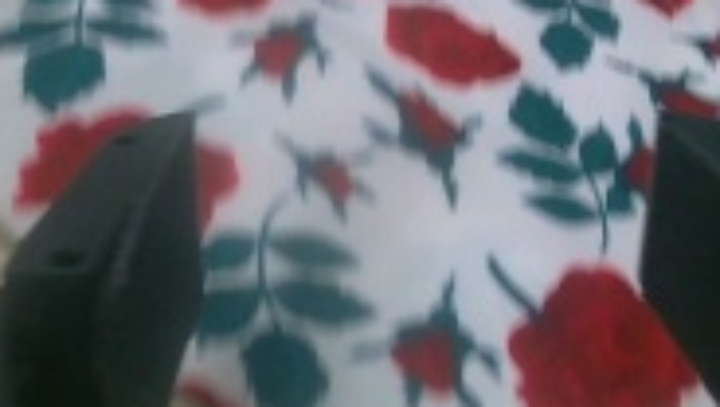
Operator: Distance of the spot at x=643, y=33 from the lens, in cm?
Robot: 22.2 centimeters from the camera.
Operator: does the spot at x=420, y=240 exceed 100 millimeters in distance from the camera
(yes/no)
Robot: yes
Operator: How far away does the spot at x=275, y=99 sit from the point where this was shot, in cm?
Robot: The depth is 17.8 centimeters.
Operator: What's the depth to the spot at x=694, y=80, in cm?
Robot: About 21.7 centimeters.
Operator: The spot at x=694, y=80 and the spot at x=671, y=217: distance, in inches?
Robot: That's roughly 5.3 inches.
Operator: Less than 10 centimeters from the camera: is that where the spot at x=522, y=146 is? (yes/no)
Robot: no
